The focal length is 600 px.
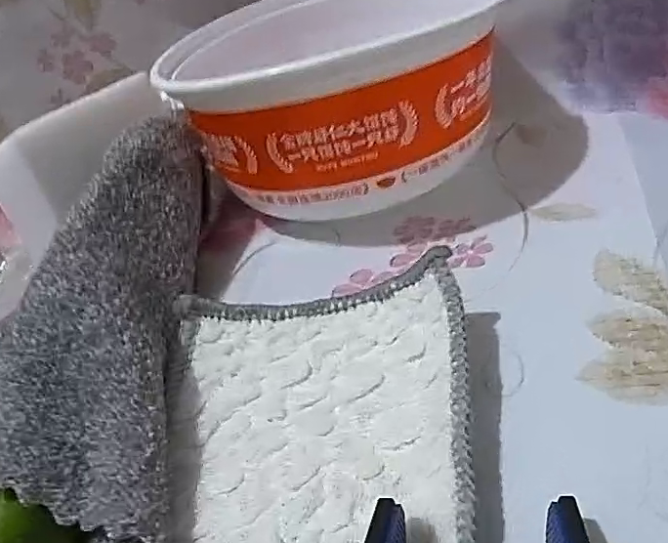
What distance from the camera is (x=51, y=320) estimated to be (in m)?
0.167

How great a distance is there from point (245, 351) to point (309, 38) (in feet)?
0.579

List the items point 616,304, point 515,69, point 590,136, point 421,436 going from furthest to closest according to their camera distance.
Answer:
point 515,69 > point 590,136 > point 616,304 > point 421,436

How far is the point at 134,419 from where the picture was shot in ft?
0.504

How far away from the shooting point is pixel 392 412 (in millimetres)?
149

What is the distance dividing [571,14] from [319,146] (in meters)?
0.150

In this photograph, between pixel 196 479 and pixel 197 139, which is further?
pixel 197 139

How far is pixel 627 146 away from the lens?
227 millimetres

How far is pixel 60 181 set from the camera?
23.0cm

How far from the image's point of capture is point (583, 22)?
25.4 centimetres

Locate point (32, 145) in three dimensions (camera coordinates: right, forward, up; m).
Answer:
(-0.127, 0.225, 0.056)

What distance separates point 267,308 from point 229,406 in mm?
36

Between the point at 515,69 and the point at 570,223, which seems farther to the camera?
the point at 515,69

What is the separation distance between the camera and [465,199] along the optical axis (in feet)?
0.754

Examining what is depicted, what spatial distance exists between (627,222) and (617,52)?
120mm

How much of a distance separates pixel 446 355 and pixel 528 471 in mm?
37

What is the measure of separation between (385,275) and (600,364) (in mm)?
82

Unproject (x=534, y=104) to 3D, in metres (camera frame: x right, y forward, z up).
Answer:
(0.093, 0.276, 0.084)

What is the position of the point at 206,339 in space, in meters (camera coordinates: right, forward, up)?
(-0.042, 0.193, -0.021)

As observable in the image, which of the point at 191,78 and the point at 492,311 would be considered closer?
the point at 492,311

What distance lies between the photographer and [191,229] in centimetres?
22.4

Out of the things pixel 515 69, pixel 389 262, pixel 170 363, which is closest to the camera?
pixel 170 363

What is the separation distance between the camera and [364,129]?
0.196 m
